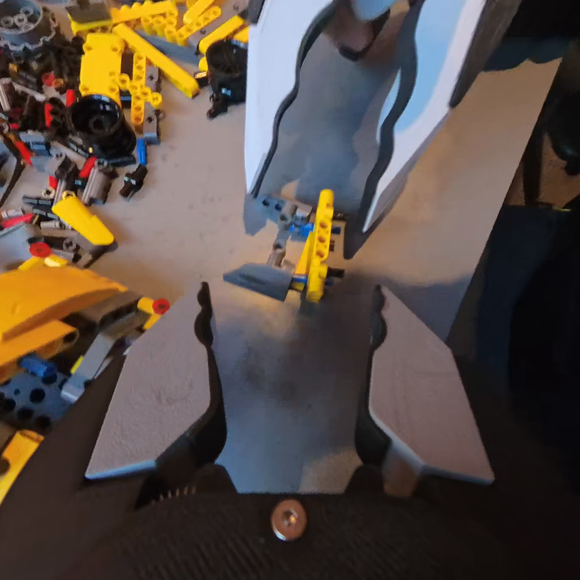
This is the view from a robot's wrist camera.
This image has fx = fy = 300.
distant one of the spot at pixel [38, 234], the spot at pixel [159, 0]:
spot at pixel [159, 0]
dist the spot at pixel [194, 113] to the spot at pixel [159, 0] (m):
0.096
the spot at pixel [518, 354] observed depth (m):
0.289
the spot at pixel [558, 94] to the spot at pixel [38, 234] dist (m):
0.894
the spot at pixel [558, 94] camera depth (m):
0.627
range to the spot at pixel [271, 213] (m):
0.191
